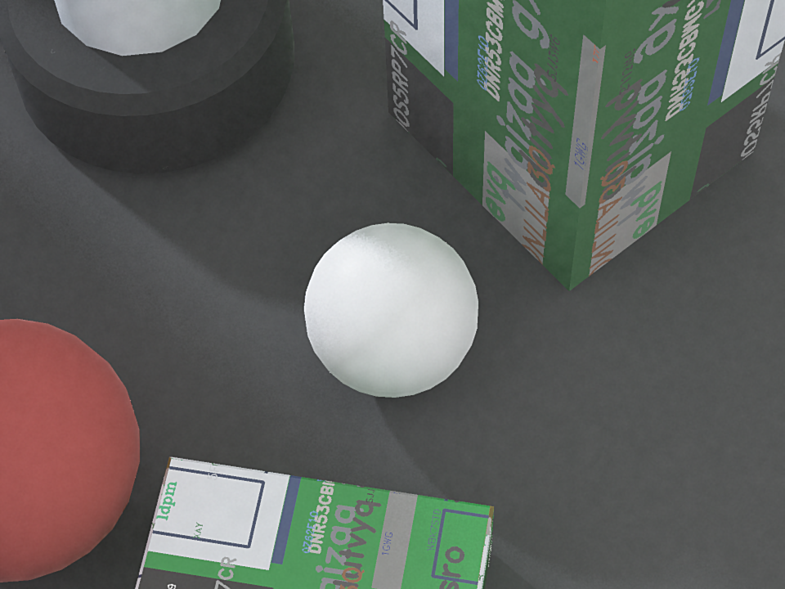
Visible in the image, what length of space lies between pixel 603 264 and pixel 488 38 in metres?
0.081

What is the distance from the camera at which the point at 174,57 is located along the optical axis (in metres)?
0.453

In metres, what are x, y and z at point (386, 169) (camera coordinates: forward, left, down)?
(0.477, 0.002, -0.034)

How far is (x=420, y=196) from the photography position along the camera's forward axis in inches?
18.58

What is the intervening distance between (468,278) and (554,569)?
0.073m

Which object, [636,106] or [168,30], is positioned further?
[168,30]

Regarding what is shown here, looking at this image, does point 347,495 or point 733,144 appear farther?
point 733,144

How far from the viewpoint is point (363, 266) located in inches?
16.27

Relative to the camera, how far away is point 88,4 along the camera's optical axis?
1.440 ft

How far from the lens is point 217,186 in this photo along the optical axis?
47.5 cm

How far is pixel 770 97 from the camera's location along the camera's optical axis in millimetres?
485

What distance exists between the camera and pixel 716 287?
1.496 ft

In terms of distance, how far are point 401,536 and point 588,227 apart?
0.306ft

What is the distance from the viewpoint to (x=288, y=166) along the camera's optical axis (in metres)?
0.478

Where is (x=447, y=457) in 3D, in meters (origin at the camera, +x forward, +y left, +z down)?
(0.435, -0.014, 0.040)

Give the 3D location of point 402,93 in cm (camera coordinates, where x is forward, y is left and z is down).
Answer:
(46.8, -0.3, -5.4)

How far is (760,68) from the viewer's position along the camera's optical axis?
17.11 inches

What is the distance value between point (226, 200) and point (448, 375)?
87 mm

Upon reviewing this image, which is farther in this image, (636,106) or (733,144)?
(733,144)

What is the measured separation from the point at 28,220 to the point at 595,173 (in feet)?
0.518

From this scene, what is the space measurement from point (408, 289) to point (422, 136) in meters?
0.077
